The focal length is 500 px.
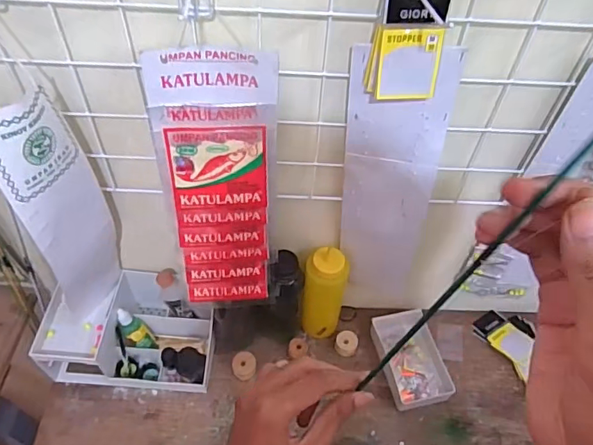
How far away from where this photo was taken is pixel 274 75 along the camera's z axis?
44.9cm

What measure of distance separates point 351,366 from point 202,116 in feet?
1.565

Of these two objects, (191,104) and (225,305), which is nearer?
(191,104)

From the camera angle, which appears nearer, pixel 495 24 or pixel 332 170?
pixel 495 24

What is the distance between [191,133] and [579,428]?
39.8 centimetres

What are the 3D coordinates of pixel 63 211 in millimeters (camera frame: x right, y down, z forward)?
(-242, -12, 515)

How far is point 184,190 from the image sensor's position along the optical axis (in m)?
0.522

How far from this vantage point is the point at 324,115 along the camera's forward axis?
0.515 metres

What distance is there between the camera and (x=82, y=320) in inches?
27.24

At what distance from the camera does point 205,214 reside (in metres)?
0.550

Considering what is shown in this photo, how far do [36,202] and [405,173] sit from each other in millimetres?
375

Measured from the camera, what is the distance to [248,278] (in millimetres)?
629

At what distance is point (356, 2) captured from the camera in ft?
1.375

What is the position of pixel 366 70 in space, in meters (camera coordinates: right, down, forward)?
(0.063, -0.137, 0.447)

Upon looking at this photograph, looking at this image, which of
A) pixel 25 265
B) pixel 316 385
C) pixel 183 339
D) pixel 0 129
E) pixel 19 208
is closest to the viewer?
pixel 316 385

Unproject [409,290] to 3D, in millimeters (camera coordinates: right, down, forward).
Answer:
(183, 110, 802)

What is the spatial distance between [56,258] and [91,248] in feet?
0.187

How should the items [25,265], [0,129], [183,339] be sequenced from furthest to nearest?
1. [183,339]
2. [25,265]
3. [0,129]

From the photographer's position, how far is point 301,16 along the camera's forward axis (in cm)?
42.5

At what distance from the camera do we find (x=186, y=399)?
722 mm

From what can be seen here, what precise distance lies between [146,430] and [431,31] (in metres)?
0.623

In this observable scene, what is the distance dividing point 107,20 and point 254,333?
0.489m

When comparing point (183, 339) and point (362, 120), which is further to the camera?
point (183, 339)
